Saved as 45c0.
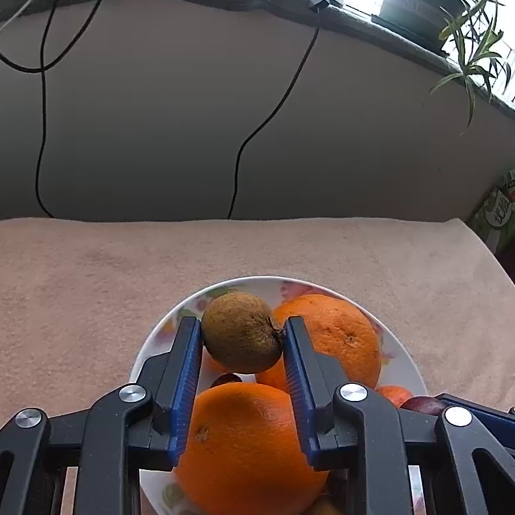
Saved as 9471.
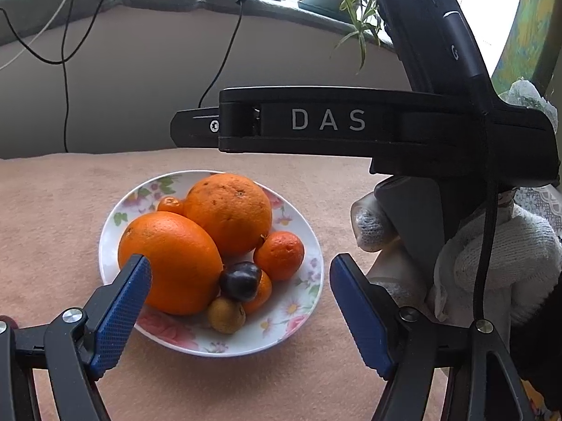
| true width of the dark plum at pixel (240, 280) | 24 millimetres. |
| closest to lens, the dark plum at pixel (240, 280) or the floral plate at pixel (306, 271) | The dark plum. |
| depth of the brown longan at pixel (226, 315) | 164 millimetres. |
